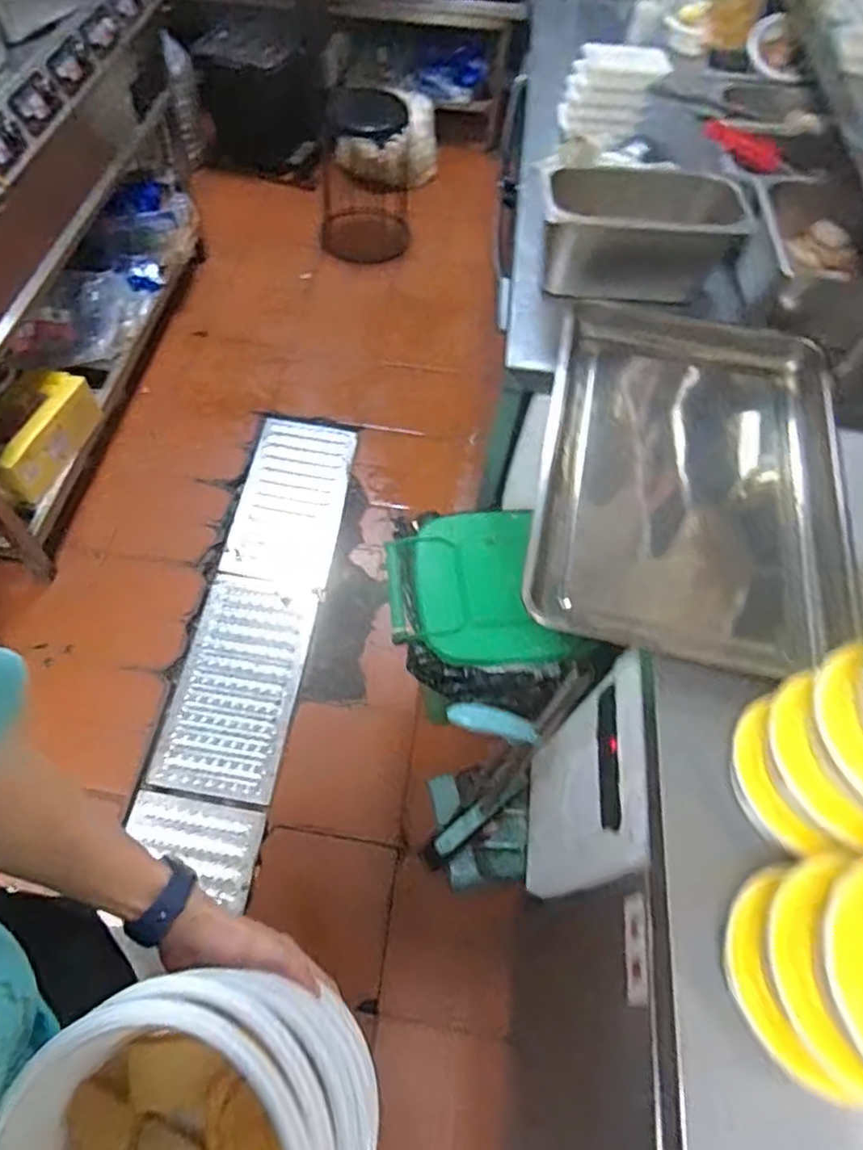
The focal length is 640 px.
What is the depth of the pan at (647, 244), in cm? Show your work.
Edge pixels: (543, 232), (749, 235)
Actual size ≈ 34.1 cm
Apparent size = √((749 − 543)² + (235 − 232)²) = 206 px
Depth = focal length × actual size ÷ apparent size = 640 × 34.1 ÷ 206 = 105.9 cm
